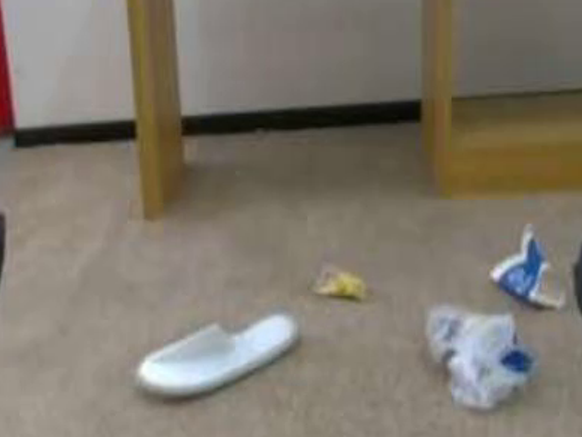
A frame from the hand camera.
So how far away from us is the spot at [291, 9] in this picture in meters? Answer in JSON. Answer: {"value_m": 2.07}
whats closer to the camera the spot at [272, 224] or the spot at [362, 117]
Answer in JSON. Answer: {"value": "spot at [272, 224]"}
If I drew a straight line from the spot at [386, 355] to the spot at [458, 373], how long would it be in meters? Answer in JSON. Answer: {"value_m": 0.13}
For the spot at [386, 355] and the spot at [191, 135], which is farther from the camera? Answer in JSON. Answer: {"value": "spot at [191, 135]"}
